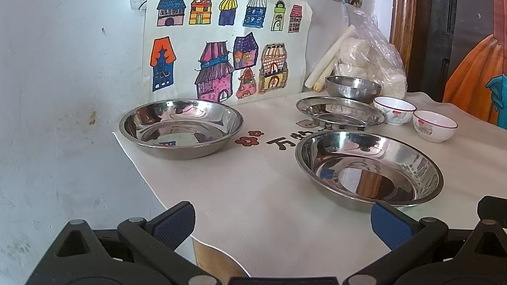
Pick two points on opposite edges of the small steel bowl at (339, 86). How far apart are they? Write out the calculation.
True size ≈ 11.7 cm
Edge pixels: (325, 83), (379, 94)
Size in pixels = √((379 - 325)² + (94 - 83)²) = 55 px
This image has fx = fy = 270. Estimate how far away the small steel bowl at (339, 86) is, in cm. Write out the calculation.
Depth = focal length × true size / size in pixels = 270 × 11.7 / 55 = 57.4 cm
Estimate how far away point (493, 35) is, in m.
0.706
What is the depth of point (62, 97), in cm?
27.7
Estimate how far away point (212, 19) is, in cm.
41.3
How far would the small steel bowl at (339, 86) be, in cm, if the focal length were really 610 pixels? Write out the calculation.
Depth = focal length × true size / size in pixels = 610 × 11.7 / 55 = 129.8 cm
